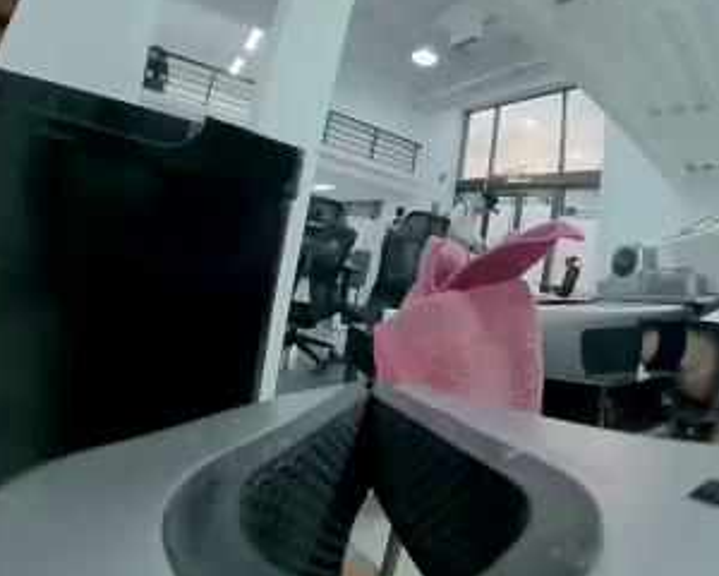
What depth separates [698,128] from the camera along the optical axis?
2.478 metres

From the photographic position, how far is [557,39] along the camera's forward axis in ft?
5.987

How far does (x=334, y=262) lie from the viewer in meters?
2.371

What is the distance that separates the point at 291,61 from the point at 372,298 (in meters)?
1.388

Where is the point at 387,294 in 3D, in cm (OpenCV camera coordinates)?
(15.7, 3.6, 207.8)

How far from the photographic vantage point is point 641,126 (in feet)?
8.984

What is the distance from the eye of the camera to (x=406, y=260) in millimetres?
2038

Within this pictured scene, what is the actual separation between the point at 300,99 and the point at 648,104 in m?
3.514

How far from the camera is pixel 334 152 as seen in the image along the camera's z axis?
7284 millimetres

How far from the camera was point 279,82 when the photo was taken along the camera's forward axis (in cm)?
101.8

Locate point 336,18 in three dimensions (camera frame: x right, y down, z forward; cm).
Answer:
(-8.4, -92.8, 103.3)

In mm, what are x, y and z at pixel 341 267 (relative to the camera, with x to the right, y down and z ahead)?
(-119, -133, 2415)

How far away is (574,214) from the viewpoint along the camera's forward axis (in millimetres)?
5319

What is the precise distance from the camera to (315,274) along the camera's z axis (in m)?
2.374
